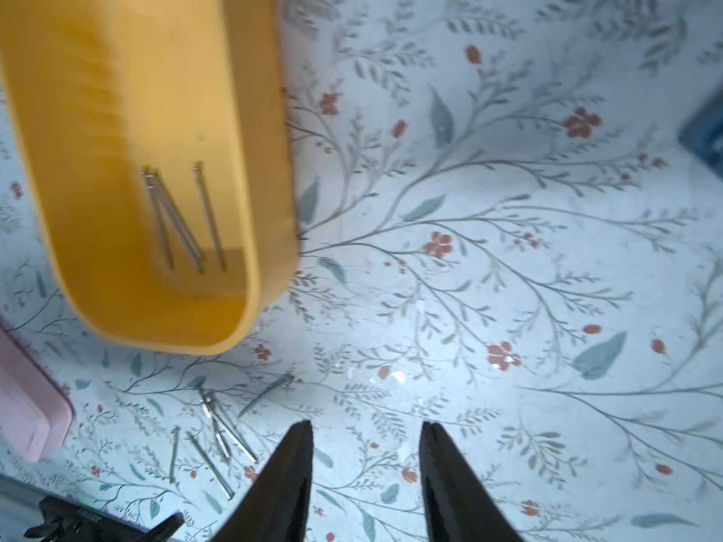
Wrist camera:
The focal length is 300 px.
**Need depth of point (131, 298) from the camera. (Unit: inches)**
Depth: 9.2 in.

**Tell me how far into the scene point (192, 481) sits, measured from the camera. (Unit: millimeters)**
Somewhere near 324 mm.

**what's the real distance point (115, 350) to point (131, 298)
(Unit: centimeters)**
Around 12.6 cm.

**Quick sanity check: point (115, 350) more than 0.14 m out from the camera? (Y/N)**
Y

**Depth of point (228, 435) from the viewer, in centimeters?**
About 28.4 cm from the camera.

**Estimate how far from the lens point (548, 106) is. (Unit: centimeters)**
Its depth is about 15.0 cm.

